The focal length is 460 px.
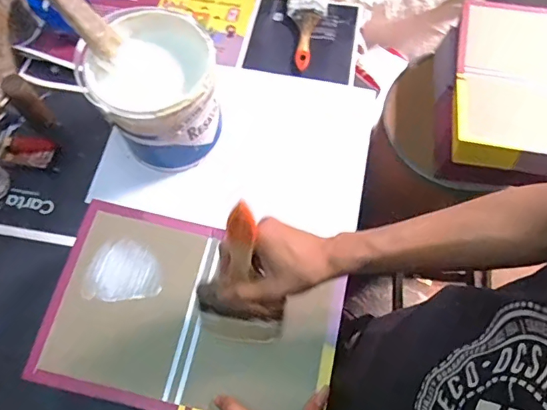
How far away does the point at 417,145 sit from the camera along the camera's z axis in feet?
3.43

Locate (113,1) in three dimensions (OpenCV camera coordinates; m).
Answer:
(-0.328, -0.416, 0.943)

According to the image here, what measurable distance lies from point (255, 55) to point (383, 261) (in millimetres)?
569

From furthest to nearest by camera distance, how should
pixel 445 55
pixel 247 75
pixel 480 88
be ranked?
pixel 445 55
pixel 480 88
pixel 247 75

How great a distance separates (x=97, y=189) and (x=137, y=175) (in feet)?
0.23

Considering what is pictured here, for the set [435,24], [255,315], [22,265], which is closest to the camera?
[255,315]

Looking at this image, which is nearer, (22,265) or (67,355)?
(67,355)

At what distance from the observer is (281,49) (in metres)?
0.88

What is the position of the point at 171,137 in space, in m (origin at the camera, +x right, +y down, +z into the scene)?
(-0.151, -0.100, 0.685)

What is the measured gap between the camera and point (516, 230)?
1.378ft

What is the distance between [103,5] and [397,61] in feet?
2.95

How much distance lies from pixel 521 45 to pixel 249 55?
61.2 centimetres

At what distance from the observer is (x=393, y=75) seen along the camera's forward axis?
1.33m

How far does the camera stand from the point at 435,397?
37.2 centimetres

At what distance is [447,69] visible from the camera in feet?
3.44

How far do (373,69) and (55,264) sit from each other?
0.97 m

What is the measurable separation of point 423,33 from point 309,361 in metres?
1.29

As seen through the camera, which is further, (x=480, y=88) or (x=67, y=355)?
(x=480, y=88)

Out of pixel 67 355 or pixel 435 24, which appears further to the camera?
pixel 435 24

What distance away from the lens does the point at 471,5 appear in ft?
3.30

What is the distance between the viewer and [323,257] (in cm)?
45.5

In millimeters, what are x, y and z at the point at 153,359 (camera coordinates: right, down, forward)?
(-151, 195, 586)

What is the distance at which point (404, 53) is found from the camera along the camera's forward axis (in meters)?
1.52
